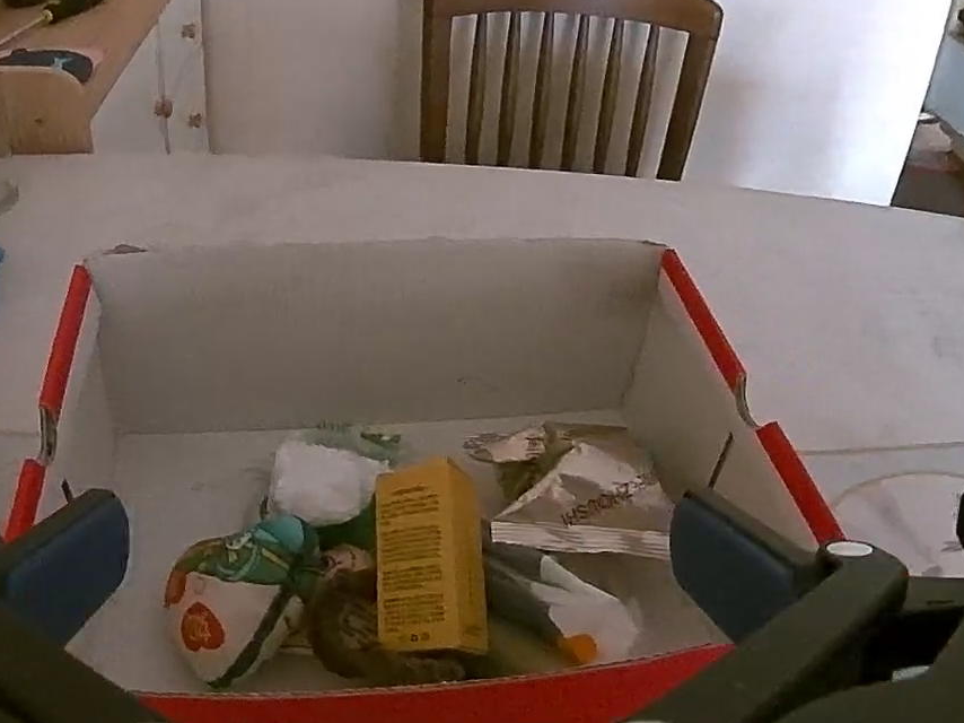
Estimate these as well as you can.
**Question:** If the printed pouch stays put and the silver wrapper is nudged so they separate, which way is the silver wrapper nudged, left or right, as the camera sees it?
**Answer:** Right.

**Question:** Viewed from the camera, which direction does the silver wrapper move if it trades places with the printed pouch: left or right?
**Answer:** Left.

